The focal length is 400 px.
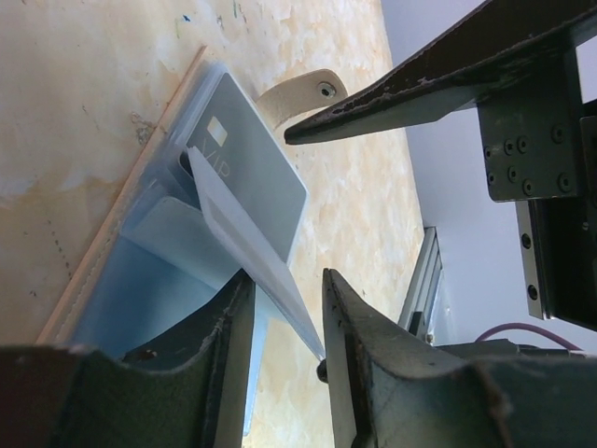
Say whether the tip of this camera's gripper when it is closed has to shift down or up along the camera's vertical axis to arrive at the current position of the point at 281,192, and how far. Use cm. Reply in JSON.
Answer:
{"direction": "up", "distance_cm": 3.6}

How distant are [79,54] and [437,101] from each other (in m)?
0.117

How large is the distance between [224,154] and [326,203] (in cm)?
13.2

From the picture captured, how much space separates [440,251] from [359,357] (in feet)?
2.159

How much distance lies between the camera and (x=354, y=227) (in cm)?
33.9

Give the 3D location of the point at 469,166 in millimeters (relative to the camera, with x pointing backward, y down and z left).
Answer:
(-615, -87, -259)

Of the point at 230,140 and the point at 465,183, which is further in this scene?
the point at 465,183

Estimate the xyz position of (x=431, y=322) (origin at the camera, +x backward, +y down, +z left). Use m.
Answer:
(-0.557, 0.135, -0.182)

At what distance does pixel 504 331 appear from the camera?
2.309ft

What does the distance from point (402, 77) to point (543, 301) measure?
0.100 meters

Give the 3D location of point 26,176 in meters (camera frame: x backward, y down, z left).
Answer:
(-0.109, -0.013, 0.076)

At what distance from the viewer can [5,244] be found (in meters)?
0.103

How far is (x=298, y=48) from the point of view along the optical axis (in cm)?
27.4

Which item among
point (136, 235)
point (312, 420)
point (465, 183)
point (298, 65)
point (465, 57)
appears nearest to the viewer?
point (465, 57)

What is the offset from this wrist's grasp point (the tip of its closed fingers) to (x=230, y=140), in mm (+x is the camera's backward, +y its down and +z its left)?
(-27, -56, 26)

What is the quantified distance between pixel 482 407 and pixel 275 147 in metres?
0.185

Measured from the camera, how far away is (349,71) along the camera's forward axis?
0.365 m

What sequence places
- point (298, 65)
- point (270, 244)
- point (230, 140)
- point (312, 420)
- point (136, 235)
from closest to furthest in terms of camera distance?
point (136, 235)
point (230, 140)
point (270, 244)
point (312, 420)
point (298, 65)

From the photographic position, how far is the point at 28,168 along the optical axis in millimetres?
110

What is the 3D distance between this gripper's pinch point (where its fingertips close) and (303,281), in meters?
0.104

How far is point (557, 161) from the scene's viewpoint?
0.128 meters

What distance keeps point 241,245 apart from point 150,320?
46 mm

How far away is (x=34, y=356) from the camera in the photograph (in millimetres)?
33

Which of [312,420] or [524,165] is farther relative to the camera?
[312,420]

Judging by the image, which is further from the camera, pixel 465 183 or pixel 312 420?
pixel 465 183

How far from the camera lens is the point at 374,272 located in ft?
1.245

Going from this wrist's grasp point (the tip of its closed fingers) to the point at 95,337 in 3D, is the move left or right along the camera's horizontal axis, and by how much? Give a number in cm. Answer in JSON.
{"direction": "left", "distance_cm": 5.9}
